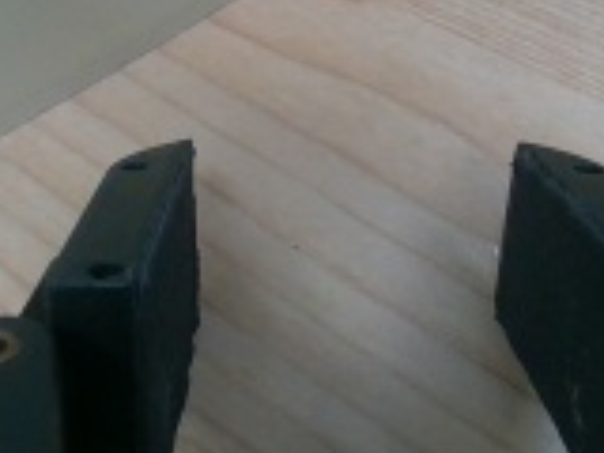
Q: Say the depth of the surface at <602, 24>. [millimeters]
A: roughly 135 mm
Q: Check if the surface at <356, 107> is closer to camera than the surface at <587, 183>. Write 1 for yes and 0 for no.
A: 0
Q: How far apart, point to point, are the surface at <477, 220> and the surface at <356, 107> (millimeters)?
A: roughly 25 mm
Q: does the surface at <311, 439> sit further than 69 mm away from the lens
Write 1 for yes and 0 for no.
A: 1
